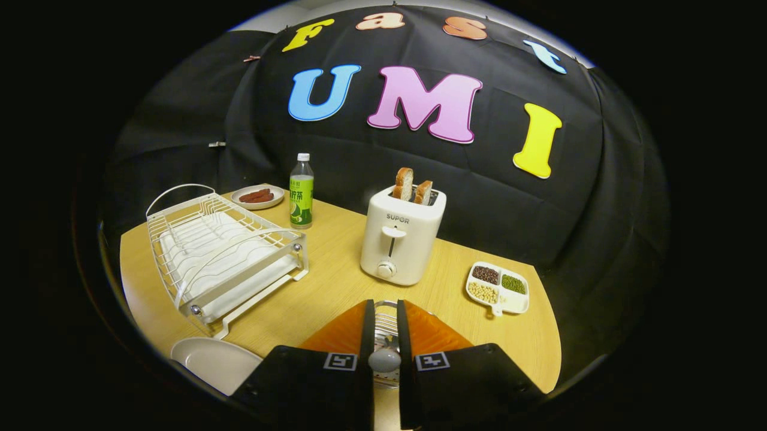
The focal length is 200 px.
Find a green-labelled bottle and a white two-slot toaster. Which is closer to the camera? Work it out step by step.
Green-labelled bottle: pixel (302, 175), depth ≈ 40.5 cm
White two-slot toaster: pixel (403, 222), depth ≈ 29.6 cm
Comparison: 29.6 < 40.5
Closer: white two-slot toaster
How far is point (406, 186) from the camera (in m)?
0.39
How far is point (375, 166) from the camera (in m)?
0.61
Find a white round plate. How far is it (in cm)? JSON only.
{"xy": [251, 189], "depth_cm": 59.9}
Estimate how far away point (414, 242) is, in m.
0.31
